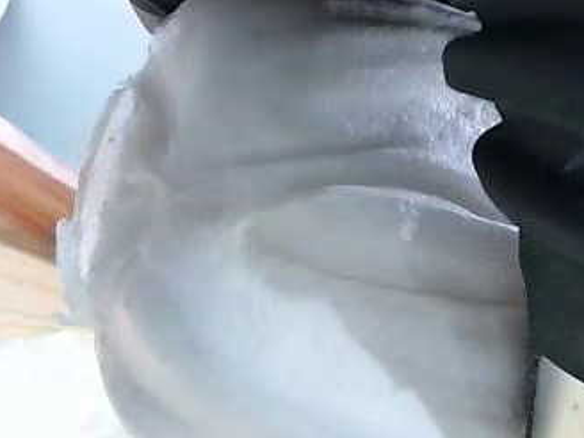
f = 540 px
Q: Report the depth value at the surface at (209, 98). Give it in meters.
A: It's about 0.113 m away.
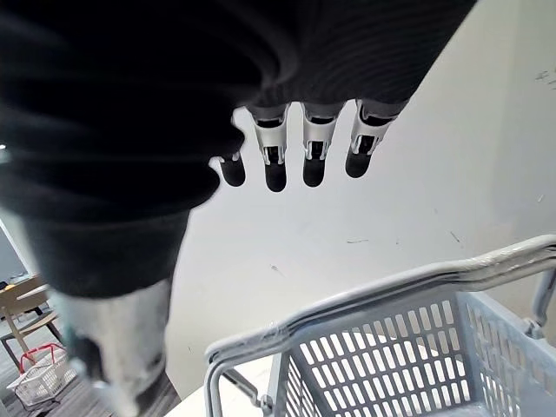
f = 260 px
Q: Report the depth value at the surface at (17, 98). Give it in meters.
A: It's about 0.043 m away.
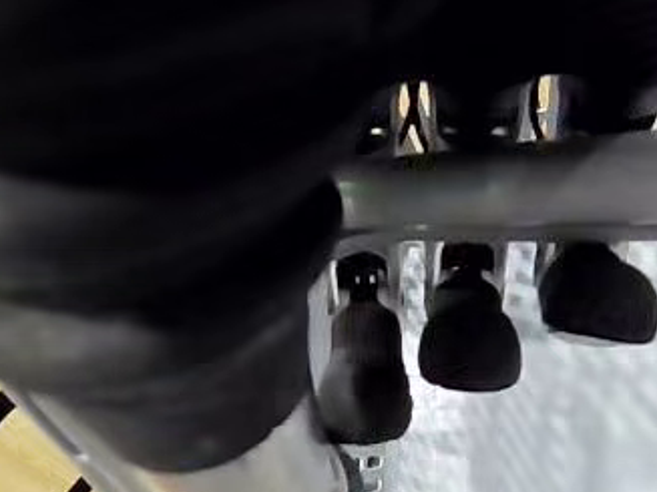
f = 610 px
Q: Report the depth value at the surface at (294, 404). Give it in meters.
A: It's about 0.075 m away.
